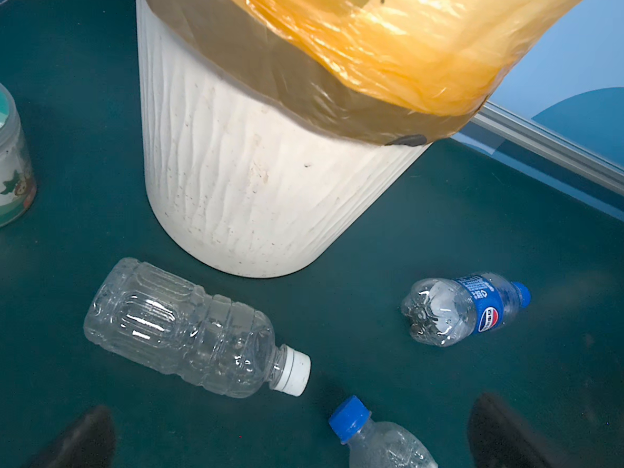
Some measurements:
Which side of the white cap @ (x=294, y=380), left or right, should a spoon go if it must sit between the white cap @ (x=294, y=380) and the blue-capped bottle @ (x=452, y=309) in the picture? right
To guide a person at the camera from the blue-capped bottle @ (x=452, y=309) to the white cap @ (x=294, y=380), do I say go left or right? left
